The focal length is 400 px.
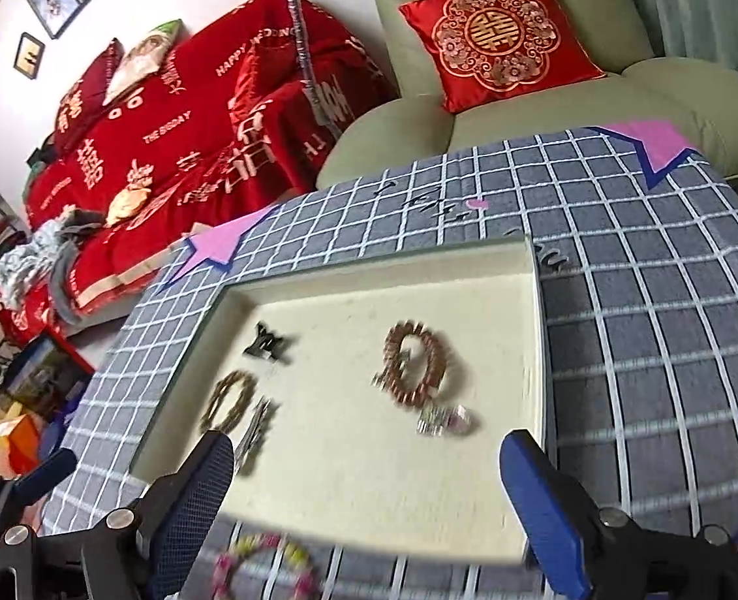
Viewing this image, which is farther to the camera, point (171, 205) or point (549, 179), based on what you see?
point (171, 205)

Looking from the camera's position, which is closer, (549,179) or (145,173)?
(549,179)

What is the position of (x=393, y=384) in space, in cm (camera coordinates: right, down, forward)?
(1.5, 5.3, 24.7)

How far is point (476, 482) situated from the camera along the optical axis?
194 millimetres

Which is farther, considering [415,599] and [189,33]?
[189,33]

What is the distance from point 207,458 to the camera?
0.09 metres

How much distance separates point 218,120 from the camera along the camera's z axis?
4.769ft

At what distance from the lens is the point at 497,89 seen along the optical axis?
80.9 centimetres

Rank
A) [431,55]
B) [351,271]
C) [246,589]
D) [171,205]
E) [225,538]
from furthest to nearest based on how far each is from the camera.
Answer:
[171,205], [431,55], [351,271], [225,538], [246,589]

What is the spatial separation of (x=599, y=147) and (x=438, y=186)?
191 mm

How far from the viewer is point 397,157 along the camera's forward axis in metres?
0.69

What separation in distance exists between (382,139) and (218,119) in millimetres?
1044

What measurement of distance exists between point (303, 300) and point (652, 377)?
0.29 m

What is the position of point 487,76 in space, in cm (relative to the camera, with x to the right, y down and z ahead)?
(27.5, -52.9, 81.0)

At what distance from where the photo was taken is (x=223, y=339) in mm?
370

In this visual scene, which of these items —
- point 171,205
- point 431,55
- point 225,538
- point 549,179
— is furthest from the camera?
point 171,205

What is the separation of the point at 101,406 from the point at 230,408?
9.59 inches

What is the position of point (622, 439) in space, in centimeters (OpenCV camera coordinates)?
(13.7, 7.2, 17.5)

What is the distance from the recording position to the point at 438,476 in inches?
8.05

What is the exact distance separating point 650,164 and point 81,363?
959 mm

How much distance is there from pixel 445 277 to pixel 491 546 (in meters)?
0.20

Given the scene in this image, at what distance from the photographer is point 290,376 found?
304mm

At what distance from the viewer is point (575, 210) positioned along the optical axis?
1.029ft
